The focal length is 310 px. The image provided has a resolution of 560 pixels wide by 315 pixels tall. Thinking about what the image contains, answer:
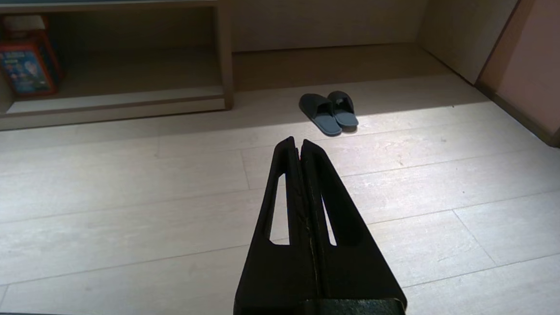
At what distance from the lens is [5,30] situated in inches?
44.01

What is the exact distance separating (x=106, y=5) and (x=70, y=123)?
1.573 ft

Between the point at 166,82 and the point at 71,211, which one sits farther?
the point at 166,82

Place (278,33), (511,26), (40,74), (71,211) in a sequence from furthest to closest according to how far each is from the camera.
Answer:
(278,33) → (511,26) → (40,74) → (71,211)

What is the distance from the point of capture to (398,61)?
66.36 inches

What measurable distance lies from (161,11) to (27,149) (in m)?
0.795

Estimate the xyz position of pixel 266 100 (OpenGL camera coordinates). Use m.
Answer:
(-0.059, 0.246, -1.356)

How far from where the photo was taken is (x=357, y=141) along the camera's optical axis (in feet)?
3.871

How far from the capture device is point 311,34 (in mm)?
1694

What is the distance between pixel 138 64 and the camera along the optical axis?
4.496ft

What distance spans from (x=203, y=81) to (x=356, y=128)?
0.656 metres

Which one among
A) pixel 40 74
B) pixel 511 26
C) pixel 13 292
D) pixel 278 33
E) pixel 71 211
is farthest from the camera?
pixel 278 33

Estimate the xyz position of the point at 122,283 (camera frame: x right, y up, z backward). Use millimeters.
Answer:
(-379, -303, -739)

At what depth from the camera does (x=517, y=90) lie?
4.243ft

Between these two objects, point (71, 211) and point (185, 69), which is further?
point (185, 69)

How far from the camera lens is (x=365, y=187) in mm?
1009

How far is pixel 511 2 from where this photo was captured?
50.08 inches

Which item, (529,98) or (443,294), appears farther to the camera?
(529,98)

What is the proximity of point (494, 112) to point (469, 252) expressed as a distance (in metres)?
0.808

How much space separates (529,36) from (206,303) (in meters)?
1.477

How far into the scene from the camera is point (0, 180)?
3.130 feet

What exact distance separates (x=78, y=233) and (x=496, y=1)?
5.825 feet

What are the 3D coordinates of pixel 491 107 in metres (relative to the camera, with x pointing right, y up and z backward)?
(0.932, 0.221, -1.385)
